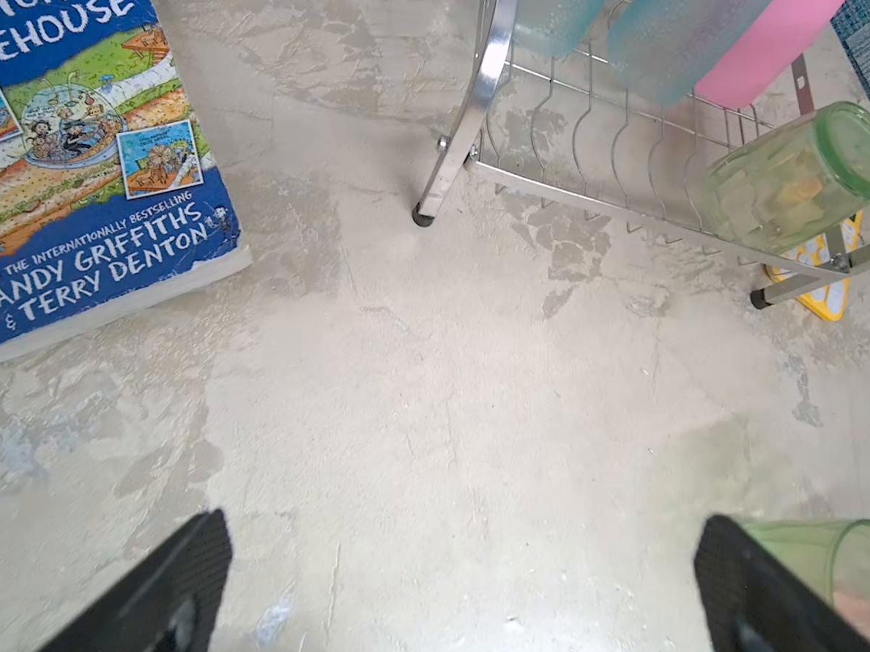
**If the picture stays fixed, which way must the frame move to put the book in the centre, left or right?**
left

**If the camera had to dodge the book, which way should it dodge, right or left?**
right

